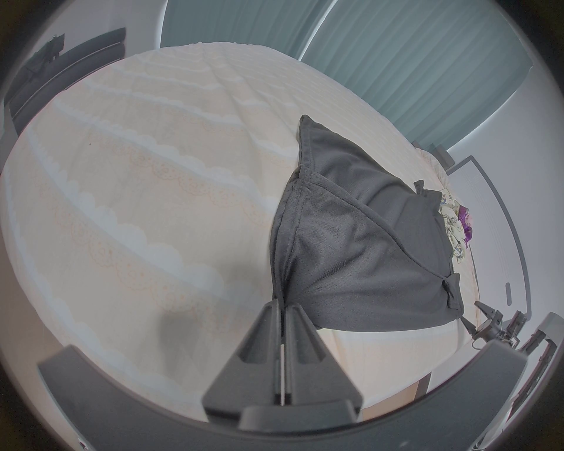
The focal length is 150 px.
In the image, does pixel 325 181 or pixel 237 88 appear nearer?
pixel 325 181

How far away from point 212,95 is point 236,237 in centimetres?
21.7

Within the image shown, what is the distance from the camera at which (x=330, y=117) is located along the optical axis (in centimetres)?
29.3

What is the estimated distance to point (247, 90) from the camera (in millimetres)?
201

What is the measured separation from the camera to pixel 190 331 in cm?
7.1

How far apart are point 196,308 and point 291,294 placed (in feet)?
0.218

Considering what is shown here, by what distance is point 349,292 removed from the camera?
121 mm

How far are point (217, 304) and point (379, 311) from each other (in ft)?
0.496

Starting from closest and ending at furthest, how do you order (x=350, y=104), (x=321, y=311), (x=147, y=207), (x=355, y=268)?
(x=147, y=207) < (x=321, y=311) < (x=355, y=268) < (x=350, y=104)

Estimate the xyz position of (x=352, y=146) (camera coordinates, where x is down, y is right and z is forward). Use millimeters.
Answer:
(-132, 118, 221)

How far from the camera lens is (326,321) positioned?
0.355ft

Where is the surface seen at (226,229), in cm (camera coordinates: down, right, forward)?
(0.3, -3.9, 10.5)

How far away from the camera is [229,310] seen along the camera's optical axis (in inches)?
3.34

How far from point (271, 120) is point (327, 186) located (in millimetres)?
126

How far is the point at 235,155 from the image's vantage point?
13.6 centimetres

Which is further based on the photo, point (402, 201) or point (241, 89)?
point (402, 201)

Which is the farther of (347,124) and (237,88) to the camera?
(347,124)

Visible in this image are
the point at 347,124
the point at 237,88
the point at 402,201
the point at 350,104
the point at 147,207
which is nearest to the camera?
the point at 147,207

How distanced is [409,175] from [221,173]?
56.0 centimetres

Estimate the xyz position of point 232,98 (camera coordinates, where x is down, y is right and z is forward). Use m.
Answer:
(-0.189, -0.072, 0.178)

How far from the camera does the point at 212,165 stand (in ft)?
0.400

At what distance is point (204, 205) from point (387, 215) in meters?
0.239

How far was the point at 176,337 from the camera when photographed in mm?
66
